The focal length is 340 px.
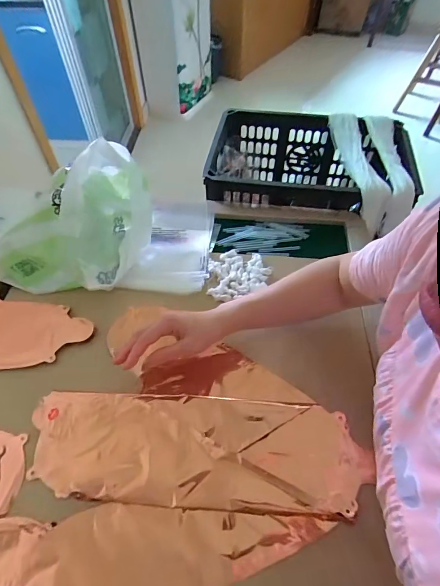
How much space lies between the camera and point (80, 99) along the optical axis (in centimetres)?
187.1

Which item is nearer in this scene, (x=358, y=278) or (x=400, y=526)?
(x=400, y=526)

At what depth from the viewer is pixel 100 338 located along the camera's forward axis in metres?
0.534

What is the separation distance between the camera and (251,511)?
0.387m

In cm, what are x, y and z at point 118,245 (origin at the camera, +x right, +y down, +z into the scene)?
(-18.5, -8.6, 61.4)

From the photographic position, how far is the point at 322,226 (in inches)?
27.11

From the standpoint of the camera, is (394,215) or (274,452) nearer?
(274,452)

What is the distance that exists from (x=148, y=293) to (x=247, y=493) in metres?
0.333

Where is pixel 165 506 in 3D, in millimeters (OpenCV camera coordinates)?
(-63, 245, 388)

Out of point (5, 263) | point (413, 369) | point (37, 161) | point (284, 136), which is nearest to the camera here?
point (413, 369)

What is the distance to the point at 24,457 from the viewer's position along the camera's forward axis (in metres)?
0.418

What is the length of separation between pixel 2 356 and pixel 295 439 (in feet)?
1.414

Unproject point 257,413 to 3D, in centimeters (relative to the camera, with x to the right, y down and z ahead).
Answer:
(5.1, 16.0, 45.1)

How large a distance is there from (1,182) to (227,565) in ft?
5.160

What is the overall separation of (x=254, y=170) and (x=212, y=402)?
0.732 metres

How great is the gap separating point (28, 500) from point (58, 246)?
0.346 meters

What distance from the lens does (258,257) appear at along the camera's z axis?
0.619 m

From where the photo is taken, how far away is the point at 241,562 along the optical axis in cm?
36.2

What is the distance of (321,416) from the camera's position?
45.1 centimetres

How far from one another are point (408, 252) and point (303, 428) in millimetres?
254

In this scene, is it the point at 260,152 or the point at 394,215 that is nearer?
the point at 394,215

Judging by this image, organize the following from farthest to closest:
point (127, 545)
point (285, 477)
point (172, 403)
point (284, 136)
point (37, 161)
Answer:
1. point (37, 161)
2. point (284, 136)
3. point (172, 403)
4. point (285, 477)
5. point (127, 545)

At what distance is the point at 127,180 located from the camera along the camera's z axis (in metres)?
0.633
